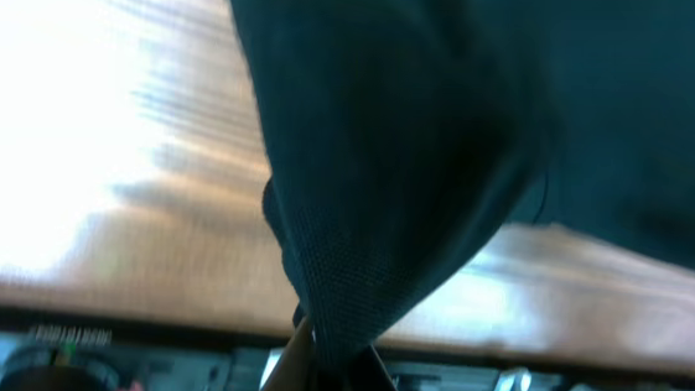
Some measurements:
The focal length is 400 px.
Prompt: what depth is the point at 36,155 at
Answer in centimetres.
Response: Looks like 19.7 centimeters.

Prompt: is the point at 348,365 behind the point at 569,293 depth-wise
Response: No.

Prompt: how far is it the point at 435,347 to the point at 530,129
Answer in centimetres.
Response: Looks like 19.3 centimeters.

Prompt: distance camera the point at 94,115
Answer in centimetres.
Response: Maybe 19.2 centimeters.

Prompt: Give me the depth of the point at 530,129. Answer in centimetres.
Response: It's roughly 24.7 centimeters from the lens.

Prompt: The point at 458,85 is how far from the camera (centimetres)?
Response: 22.5 centimeters from the camera.

Prompt: the depth at the point at 435,347 (centimetres)?
Response: Somewhere near 33.7 centimeters.

Prompt: Report the point-to-point distance between the point at 36,155 and the point at 458,85. Answer in centimetres.
Response: Close to 22.5 centimeters.

